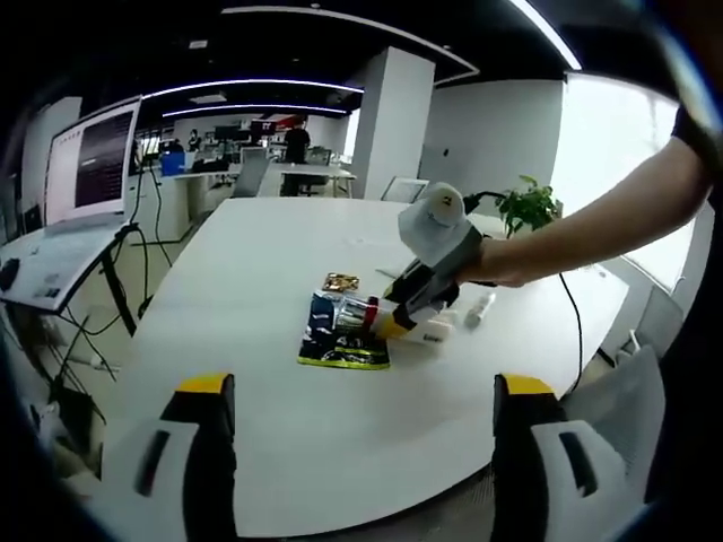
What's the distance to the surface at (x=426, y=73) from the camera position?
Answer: 2.31 m
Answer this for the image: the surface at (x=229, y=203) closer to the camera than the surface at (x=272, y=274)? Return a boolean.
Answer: false
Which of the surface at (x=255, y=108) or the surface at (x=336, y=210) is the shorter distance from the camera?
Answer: the surface at (x=336, y=210)
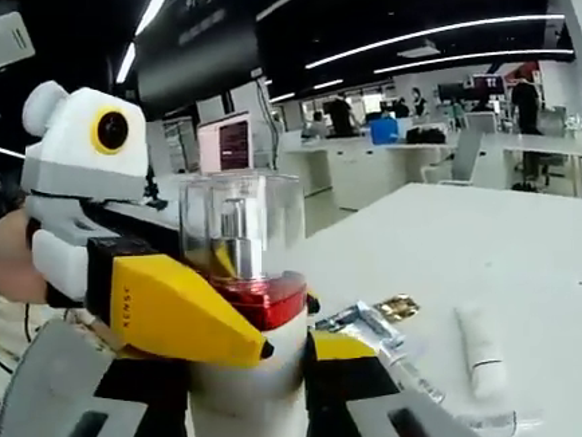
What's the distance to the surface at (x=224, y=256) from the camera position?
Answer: 0.09 m
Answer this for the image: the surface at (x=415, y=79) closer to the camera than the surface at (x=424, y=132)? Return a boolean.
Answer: false
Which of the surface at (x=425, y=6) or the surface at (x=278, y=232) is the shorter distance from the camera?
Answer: the surface at (x=278, y=232)
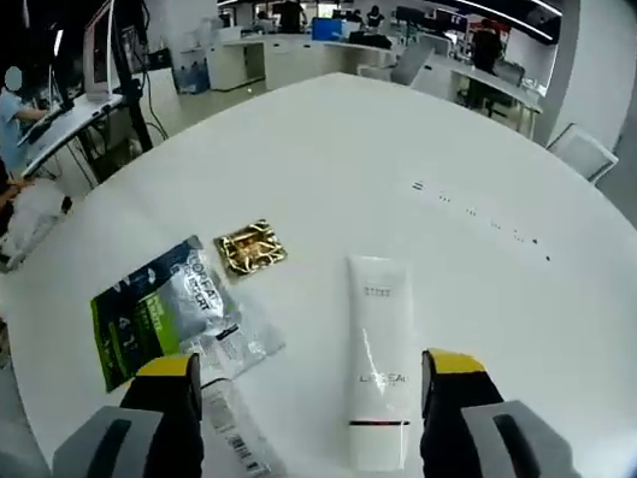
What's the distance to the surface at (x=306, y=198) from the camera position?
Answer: 0.31 m
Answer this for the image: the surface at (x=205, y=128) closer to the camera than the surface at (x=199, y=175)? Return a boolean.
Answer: false
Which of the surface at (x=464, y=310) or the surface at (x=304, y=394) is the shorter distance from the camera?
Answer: the surface at (x=304, y=394)
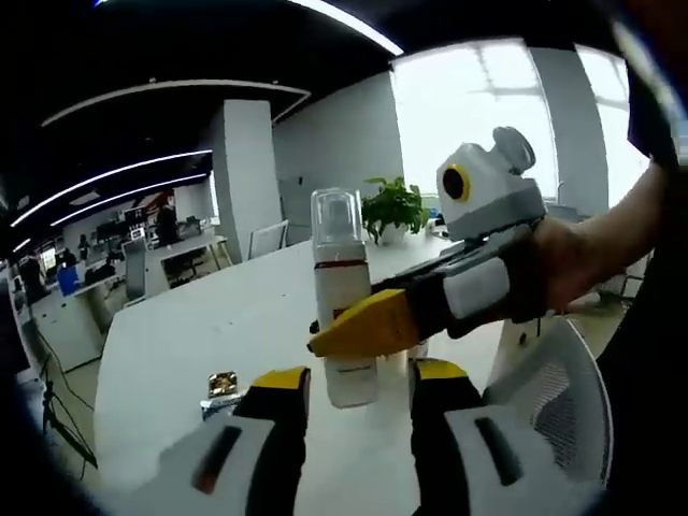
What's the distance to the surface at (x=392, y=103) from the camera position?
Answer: 2.25 m
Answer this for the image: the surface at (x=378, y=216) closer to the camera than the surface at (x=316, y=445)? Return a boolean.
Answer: false
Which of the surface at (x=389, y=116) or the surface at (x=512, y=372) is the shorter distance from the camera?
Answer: the surface at (x=512, y=372)
